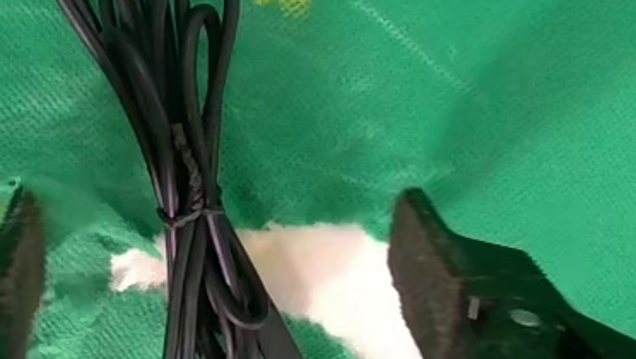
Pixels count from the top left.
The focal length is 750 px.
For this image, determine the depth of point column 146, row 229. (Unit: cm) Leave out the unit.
15.8

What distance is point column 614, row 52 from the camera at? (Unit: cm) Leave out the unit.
17.2

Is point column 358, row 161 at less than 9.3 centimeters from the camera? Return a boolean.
False

